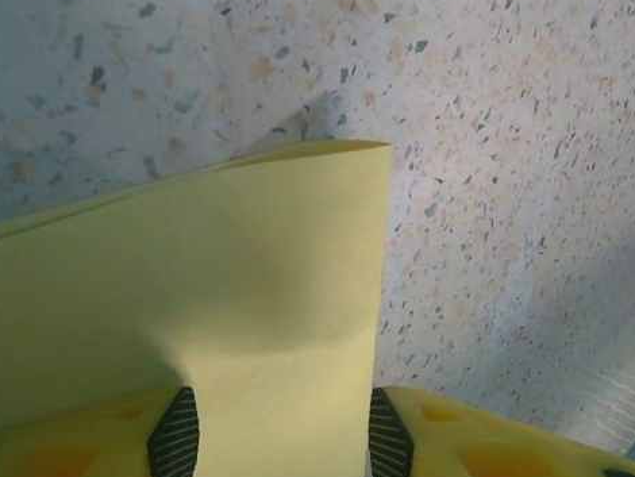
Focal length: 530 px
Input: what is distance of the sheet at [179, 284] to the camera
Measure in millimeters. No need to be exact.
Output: 81mm
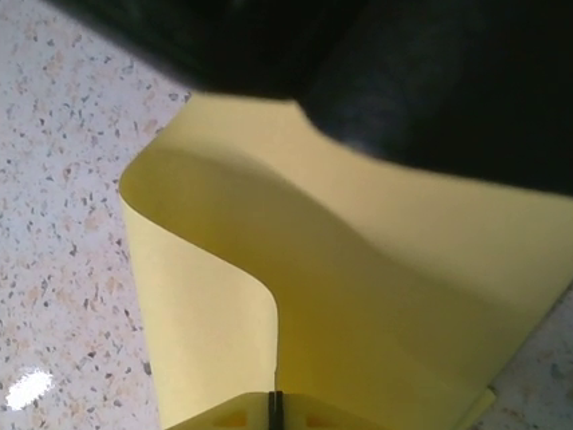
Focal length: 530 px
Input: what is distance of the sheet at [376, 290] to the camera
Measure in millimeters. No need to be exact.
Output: 119mm
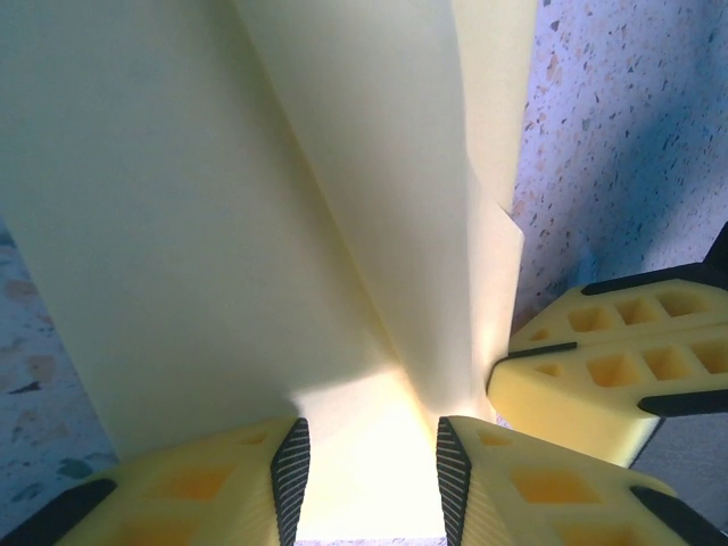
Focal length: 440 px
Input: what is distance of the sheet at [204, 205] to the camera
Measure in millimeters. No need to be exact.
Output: 64mm
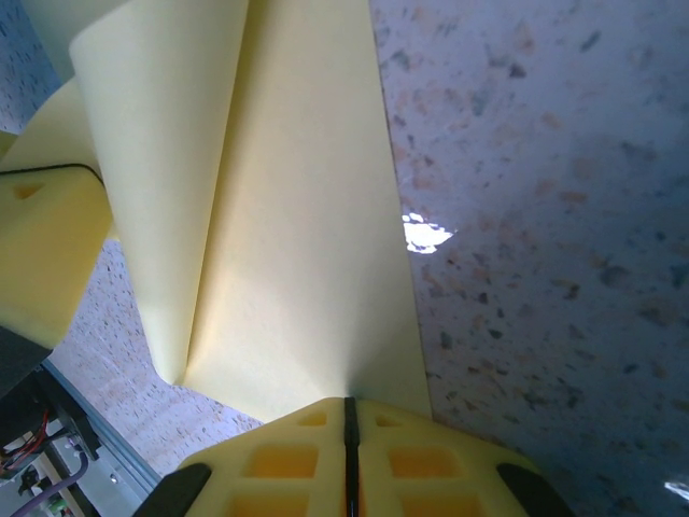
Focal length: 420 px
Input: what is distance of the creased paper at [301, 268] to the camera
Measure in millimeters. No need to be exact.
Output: 83mm
